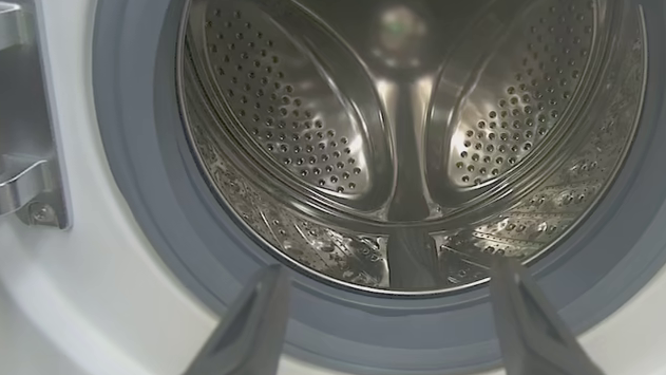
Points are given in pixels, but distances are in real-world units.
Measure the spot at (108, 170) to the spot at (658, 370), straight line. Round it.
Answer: 0.36 metres
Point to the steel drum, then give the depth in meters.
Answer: (404, 79), 0.60 metres
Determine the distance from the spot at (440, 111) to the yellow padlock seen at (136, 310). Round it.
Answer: no yellow padlock in view
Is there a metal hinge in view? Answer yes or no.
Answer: yes
